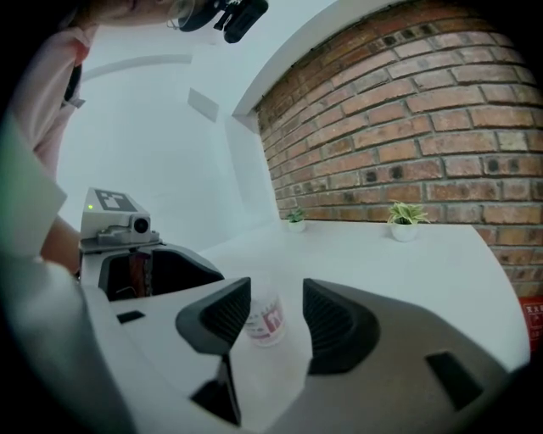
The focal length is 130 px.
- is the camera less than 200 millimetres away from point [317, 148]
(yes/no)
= no
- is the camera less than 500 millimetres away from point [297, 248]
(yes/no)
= yes
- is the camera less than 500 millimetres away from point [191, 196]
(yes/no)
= no
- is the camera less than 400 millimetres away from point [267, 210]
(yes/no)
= no
